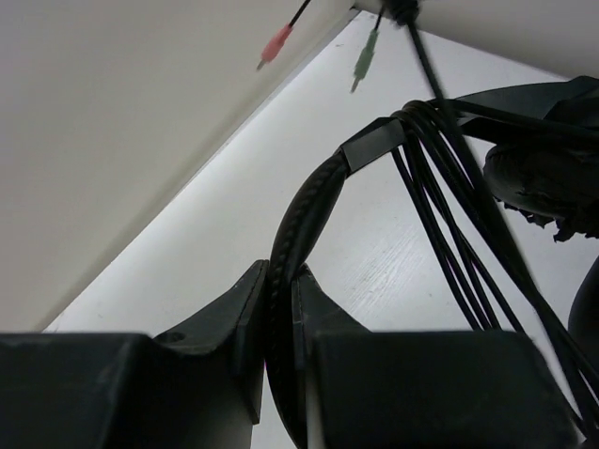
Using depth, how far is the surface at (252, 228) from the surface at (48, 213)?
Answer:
0.304 meters
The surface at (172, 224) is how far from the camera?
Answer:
0.665 meters
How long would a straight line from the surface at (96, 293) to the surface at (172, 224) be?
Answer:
0.175 meters
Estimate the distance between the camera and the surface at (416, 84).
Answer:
0.682 meters
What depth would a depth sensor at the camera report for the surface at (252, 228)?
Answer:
0.627 meters
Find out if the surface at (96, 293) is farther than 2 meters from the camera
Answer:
Nope
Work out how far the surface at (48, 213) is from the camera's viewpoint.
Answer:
0.538 meters
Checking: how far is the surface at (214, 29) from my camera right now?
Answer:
0.597 meters
